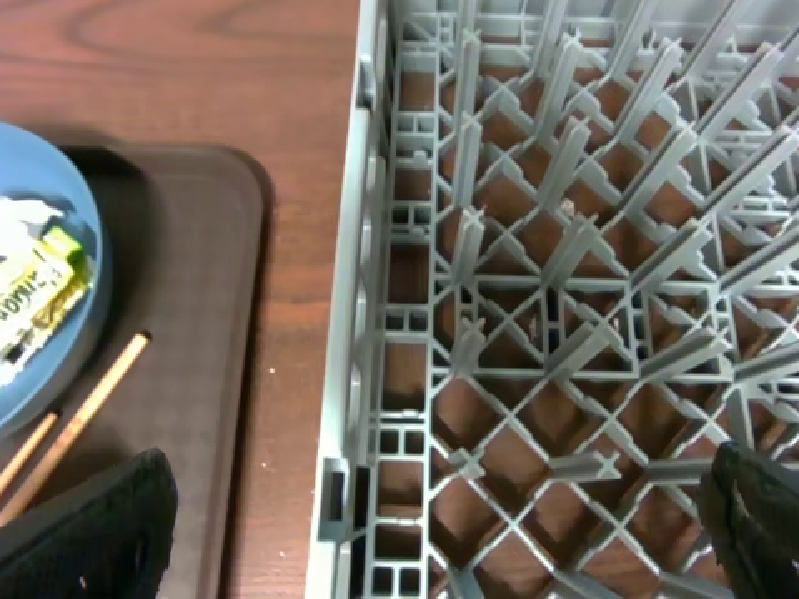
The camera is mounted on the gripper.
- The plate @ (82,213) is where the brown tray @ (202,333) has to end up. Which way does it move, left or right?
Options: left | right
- left
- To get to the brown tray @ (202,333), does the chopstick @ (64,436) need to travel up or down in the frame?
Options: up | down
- up
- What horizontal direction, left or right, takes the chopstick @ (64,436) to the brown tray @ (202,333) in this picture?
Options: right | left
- right
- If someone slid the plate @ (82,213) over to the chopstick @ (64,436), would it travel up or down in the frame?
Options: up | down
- down
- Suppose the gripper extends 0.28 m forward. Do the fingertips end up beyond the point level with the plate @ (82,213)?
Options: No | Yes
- Yes
